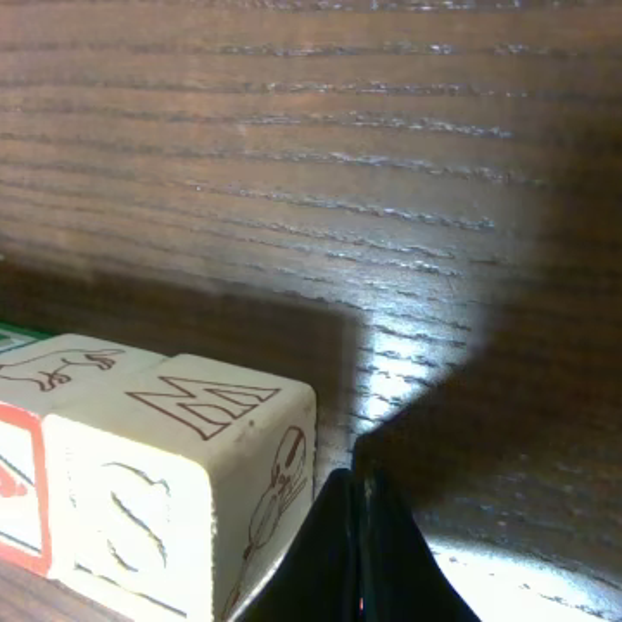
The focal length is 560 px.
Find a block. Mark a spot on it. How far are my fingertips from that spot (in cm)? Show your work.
Where the fingertips would meet: at (349, 514), depth ~ 9.5 cm
Block: at (180, 451), depth ~ 7.4 cm
Forward = object depth - fingertip depth = 7.4 - 9.5 = -2.1 cm
Right of the fingertips ~ -2.2 cm
Down from the fingertips ~ -1.6 cm
Total distance = sqrt(forward**2 + right**2 + down**2) = sqrt((-2.1)**2 + (-2.2)**2 + (-1.6)**2) = 3.4 cm
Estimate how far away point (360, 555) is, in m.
0.072
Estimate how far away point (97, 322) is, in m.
0.114
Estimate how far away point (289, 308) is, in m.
0.096
